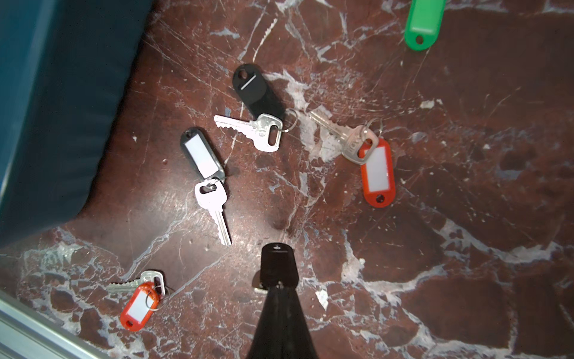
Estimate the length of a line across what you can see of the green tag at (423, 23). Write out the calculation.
True size ≈ 2.2 cm
Edges: (407, 19), (440, 27)
Size in pixels = sqrt((440 - 407)^2 + (27 - 19)^2) = 34 px
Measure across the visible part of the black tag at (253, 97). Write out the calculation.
True size ≈ 2.1 cm
Edges: (245, 104), (269, 87)
Size in pixels = sqrt((269 - 245)^2 + (104 - 87)^2) = 29 px
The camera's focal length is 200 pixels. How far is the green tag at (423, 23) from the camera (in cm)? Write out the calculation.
Distance = focal length * true size / size in pixels = 200 * 2.2 / 34 = 12.9 cm
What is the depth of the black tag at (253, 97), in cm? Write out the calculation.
Distance = focal length * true size / size in pixels = 200 * 2.1 / 29 = 14.5 cm
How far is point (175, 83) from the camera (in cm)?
15.4
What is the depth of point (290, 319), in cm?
7.2
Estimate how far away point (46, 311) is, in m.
0.184
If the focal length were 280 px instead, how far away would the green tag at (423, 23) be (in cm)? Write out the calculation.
Distance = focal length * true size / size in pixels = 280 * 2.2 / 34 = 18.1 cm
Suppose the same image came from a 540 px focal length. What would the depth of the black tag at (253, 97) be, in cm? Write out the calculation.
Distance = focal length * true size / size in pixels = 540 * 2.1 / 29 = 39.1 cm
